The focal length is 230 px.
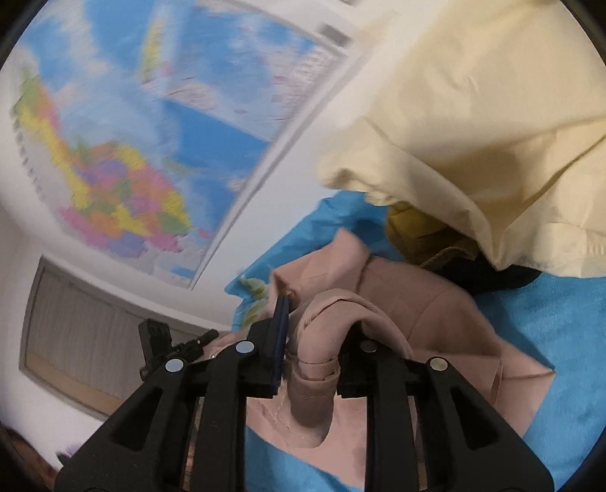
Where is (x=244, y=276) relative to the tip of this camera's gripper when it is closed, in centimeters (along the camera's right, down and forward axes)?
(-15.1, 4.2, 47.0)

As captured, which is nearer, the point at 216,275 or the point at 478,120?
the point at 478,120

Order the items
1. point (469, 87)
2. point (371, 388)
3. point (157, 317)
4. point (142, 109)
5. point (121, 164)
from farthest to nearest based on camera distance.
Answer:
point (157, 317), point (121, 164), point (142, 109), point (469, 87), point (371, 388)

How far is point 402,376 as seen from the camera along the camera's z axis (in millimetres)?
62

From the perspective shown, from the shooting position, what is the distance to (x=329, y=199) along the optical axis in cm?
32.5

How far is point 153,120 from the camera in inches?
8.35

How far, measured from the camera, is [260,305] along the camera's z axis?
552mm

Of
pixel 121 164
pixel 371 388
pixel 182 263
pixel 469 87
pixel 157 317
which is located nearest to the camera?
pixel 371 388

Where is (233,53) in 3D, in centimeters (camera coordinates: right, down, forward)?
(-6.1, -17.3, 15.2)

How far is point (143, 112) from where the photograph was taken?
0.652ft

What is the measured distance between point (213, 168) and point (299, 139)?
0.125m

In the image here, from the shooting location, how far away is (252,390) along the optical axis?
66 millimetres

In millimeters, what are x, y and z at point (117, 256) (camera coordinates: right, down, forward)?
(-640, 35, 633)

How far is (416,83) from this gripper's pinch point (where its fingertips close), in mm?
188

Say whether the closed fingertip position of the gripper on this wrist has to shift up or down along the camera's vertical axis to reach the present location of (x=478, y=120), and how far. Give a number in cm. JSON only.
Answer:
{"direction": "up", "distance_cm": 11.7}

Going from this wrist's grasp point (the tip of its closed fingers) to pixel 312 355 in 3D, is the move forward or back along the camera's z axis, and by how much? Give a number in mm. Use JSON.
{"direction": "back", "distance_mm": 56}

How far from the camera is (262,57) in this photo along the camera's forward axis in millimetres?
158

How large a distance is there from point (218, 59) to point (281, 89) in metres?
0.070

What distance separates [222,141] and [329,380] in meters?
0.265

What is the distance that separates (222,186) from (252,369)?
0.296m

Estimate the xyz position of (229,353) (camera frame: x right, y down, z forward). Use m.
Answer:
(-0.026, 0.038, 0.075)

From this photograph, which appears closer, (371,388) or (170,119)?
(371,388)

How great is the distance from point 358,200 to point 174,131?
24.7cm

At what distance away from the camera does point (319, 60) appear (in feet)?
0.523

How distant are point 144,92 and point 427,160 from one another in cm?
28.6

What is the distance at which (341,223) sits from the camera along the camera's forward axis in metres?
0.334

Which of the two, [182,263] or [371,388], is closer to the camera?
[371,388]
